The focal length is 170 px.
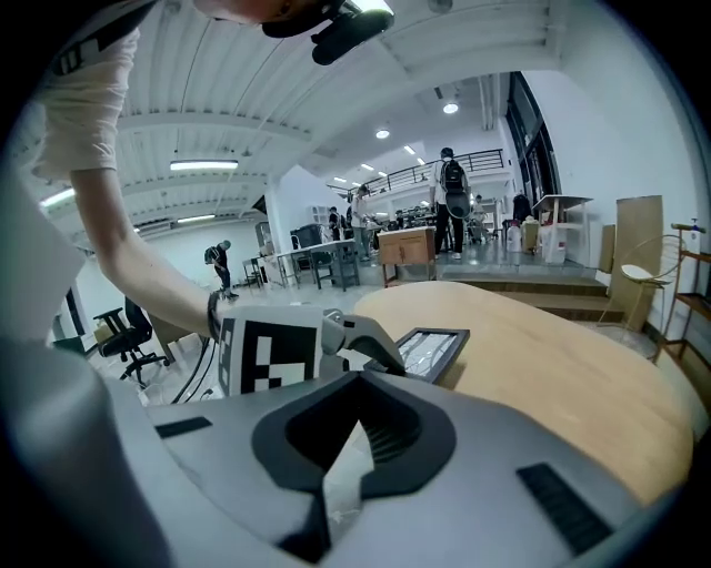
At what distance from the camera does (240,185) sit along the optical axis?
3337 mm

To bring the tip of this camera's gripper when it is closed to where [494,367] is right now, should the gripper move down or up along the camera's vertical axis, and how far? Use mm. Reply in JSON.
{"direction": "down", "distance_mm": 94}

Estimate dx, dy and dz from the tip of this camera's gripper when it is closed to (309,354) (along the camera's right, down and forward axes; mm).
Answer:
(-29, -4, 7)

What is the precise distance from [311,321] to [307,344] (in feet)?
0.057

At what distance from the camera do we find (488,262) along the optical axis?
1.767 metres

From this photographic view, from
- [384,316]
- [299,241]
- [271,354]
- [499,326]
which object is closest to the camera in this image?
[271,354]

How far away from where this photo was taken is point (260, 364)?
0.091 metres

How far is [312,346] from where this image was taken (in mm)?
117

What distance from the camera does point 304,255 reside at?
11.805 feet

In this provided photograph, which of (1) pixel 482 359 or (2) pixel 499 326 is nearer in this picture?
(1) pixel 482 359

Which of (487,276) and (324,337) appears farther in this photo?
(487,276)

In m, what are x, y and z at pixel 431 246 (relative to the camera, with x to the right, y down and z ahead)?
(0.798, -0.439, 1.734)

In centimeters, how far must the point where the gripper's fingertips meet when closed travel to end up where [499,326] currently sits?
43.2

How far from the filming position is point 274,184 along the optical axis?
11.244 feet

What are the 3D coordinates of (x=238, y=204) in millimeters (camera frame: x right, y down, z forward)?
(-3658, -2496, 4156)

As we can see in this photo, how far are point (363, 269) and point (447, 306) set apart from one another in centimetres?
216.3

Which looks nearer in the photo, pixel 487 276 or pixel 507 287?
pixel 507 287

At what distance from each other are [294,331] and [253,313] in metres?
0.030

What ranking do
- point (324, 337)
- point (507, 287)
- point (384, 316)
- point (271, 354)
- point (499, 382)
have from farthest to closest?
point (507, 287), point (384, 316), point (499, 382), point (324, 337), point (271, 354)

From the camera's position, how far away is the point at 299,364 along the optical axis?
0.107m

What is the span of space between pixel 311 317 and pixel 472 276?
1.983m

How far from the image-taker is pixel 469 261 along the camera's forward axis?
1.983 meters

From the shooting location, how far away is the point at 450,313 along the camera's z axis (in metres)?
0.463

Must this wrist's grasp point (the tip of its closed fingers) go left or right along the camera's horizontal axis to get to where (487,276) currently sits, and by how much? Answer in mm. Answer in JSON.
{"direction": "right", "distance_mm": 1375}

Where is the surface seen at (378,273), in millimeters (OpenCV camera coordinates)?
(287, -197, 2466)

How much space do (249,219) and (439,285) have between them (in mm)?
6160

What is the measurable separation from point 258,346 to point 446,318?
0.468m
